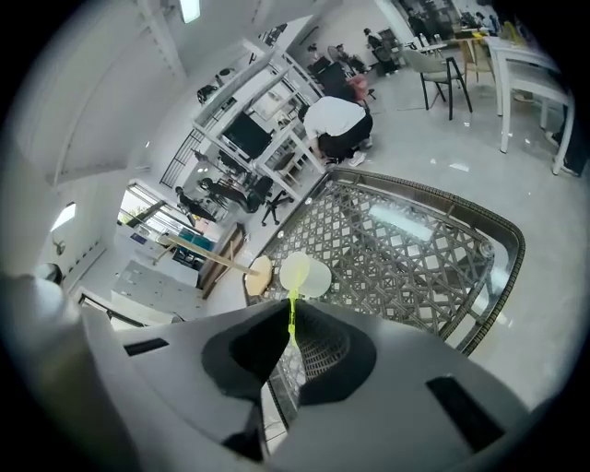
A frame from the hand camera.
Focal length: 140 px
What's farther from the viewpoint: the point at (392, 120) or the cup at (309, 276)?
The point at (392, 120).

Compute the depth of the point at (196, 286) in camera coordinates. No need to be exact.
Approximately 2.6 m.

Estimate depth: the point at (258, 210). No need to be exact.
Approximately 2.6 m.

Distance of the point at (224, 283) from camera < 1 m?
No.

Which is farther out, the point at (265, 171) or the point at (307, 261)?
The point at (265, 171).

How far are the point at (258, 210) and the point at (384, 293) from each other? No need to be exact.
Approximately 2.6 m.

